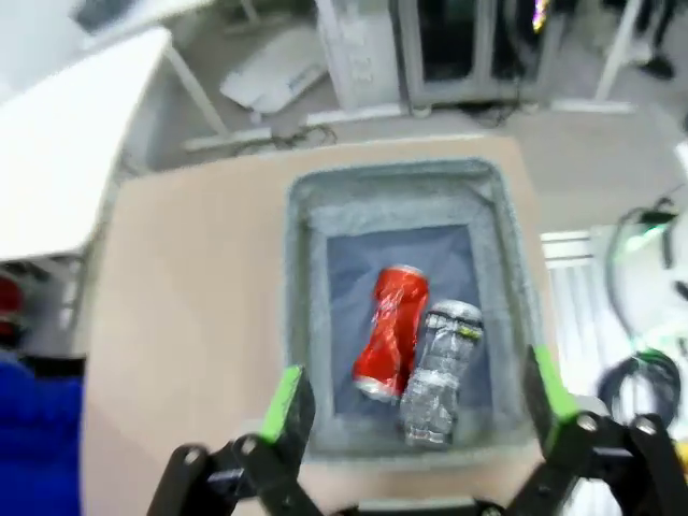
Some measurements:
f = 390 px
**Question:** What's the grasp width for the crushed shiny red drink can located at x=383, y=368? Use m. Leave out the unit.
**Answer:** 0.044

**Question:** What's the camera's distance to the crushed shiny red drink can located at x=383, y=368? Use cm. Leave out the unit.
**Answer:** 34.9

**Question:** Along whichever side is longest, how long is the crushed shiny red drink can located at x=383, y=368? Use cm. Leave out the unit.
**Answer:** 13.1

